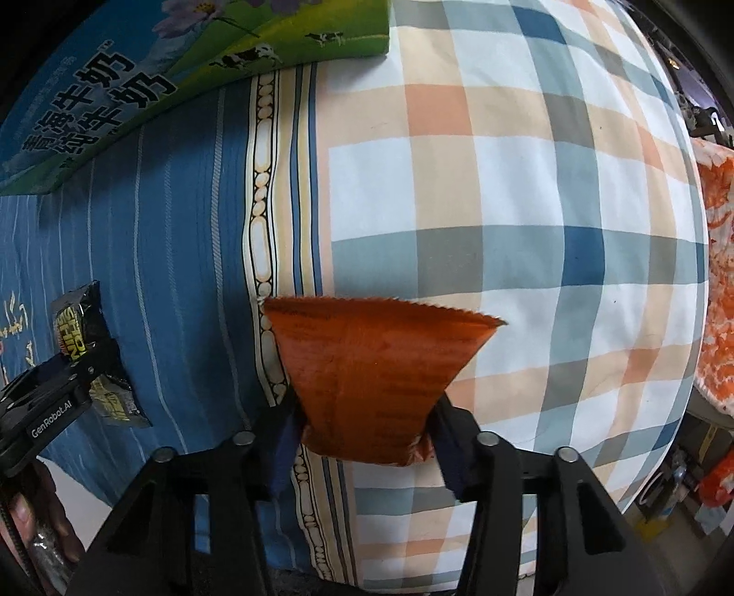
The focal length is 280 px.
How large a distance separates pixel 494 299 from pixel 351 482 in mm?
137

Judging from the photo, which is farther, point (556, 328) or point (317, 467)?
point (317, 467)

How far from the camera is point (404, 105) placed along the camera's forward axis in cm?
10.8

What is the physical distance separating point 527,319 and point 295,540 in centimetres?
24.4

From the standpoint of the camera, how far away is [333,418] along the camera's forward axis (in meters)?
0.10

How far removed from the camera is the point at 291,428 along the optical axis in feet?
0.30

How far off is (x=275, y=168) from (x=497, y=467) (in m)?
0.15

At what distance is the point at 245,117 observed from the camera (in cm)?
11.3

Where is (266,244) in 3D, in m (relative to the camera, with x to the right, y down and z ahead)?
(-0.048, -0.033, 0.128)

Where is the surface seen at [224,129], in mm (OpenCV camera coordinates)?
(-76, -99, 115)

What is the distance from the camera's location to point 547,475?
0.201 ft

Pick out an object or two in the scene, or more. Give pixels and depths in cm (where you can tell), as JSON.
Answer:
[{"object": "black pack", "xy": [78, 321]}, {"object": "orange snack pouch", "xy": [372, 376], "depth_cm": 8.9}, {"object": "plaid cloth", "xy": [528, 206], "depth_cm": 11.4}, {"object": "orange patterned fabric", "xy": [720, 275]}]

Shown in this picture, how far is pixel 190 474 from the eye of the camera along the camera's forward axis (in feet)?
0.21

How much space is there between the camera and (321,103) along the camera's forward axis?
0.11m

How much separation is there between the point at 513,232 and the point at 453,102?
0.234ft

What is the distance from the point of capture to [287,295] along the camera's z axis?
0.13m

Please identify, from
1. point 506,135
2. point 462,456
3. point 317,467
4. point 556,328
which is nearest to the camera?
point 462,456
